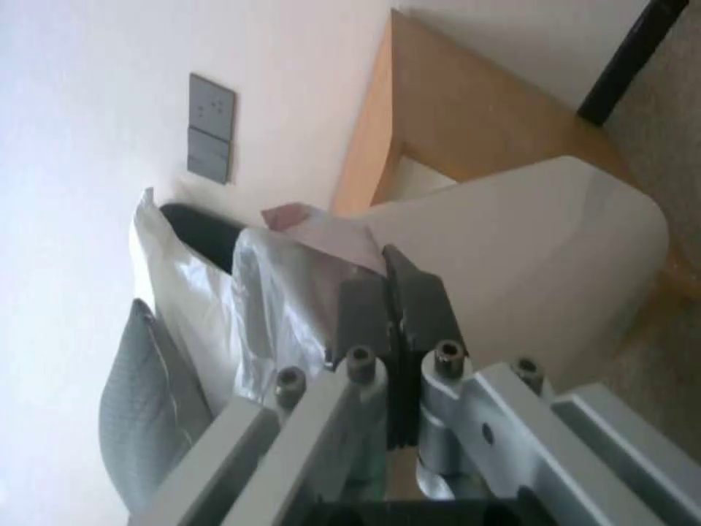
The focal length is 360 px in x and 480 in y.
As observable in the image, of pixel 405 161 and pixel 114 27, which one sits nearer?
pixel 405 161

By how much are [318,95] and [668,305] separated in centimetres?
61.1

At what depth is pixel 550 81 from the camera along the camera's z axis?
662 mm

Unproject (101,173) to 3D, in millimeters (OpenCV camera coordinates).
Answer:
(-556, -148, 783)

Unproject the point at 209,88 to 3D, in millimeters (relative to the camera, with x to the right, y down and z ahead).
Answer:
(-276, -252, 684)

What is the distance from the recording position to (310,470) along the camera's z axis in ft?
0.22

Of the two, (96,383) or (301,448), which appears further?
(96,383)

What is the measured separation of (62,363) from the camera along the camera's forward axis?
116.2 cm

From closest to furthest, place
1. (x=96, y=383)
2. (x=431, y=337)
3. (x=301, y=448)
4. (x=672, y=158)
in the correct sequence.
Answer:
(x=301, y=448) → (x=431, y=337) → (x=672, y=158) → (x=96, y=383)

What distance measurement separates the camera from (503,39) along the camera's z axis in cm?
62.7

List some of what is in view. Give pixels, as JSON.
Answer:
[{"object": "trash can", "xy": [540, 249]}]

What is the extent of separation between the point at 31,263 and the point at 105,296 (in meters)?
0.18

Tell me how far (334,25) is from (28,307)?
1.07 meters

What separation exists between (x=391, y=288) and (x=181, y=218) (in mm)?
827

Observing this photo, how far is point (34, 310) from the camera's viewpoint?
40.48 inches

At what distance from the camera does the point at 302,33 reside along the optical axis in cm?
63.2

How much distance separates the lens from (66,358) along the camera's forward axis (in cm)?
114.8

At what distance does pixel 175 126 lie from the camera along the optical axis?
2.392ft
